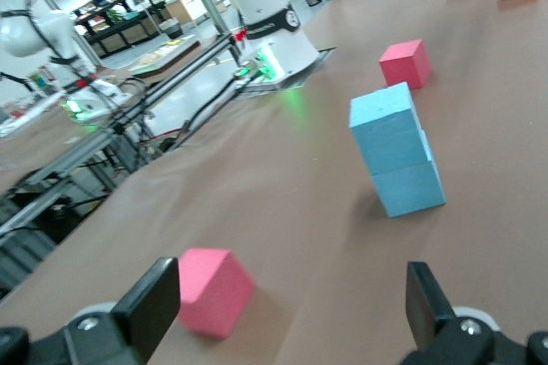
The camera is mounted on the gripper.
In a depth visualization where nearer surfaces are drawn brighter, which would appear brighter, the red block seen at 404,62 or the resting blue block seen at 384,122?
The resting blue block
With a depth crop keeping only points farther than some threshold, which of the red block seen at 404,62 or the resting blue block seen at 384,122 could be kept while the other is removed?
The red block
